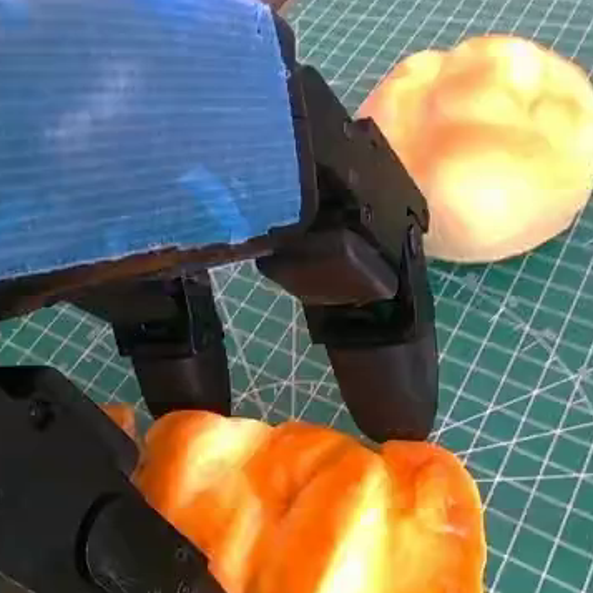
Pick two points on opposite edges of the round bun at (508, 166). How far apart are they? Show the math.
Physical span ≈ 6.7 cm
Endpoints: (450, 49), (545, 240)
Span in the image = √((545 - 450)² + (240 - 49)²) = 213 px
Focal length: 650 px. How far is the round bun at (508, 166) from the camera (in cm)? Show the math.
Depth = focal length · physical span / span in the image = 650 · 6.7 / 213 = 20.4 cm
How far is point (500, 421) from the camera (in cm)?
18.5
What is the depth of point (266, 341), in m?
0.211
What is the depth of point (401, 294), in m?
0.127
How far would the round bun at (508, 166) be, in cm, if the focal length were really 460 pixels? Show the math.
Depth = focal length · physical span / span in the image = 460 · 6.7 / 213 = 14.5 cm
